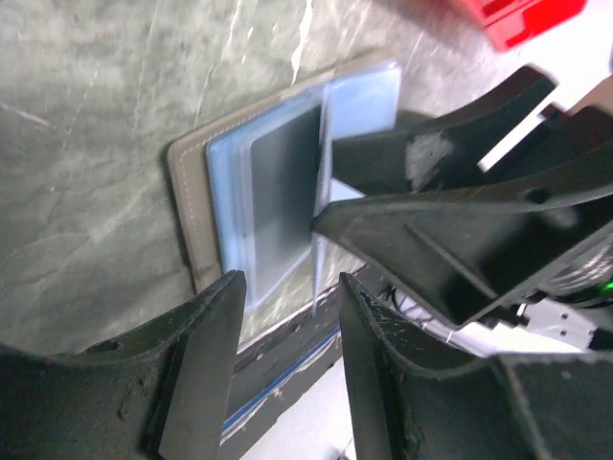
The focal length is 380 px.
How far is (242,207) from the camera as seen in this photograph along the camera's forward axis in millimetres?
165

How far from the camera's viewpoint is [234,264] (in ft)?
0.576

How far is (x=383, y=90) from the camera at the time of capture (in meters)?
0.213

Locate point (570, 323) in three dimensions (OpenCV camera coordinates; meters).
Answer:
(0.290, 0.100, 0.406)

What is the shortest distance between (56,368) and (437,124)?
193 mm

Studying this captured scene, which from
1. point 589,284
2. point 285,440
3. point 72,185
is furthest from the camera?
point 285,440

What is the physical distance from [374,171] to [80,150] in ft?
0.462

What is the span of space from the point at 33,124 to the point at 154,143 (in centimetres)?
3.5

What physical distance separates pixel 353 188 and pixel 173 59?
0.388 feet

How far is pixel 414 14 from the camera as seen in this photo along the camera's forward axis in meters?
0.235

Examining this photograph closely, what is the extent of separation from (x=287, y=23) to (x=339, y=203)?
0.074 m

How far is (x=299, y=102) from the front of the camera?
17.1 cm

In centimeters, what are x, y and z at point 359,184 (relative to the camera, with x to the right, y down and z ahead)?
(3.0, -2.6, 20.6)

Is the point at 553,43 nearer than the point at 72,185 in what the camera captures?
No

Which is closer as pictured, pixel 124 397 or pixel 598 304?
pixel 124 397

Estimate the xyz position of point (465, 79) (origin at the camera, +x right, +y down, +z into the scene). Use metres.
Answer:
(0.166, -0.160, 0.388)

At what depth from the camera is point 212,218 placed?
0.517 feet

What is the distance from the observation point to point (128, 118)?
0.361 feet

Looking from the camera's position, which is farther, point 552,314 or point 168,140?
point 552,314

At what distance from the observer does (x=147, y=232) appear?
0.434ft

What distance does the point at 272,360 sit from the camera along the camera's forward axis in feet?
0.881

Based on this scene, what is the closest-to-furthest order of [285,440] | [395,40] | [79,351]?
[79,351], [395,40], [285,440]

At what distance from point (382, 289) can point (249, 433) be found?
0.755ft
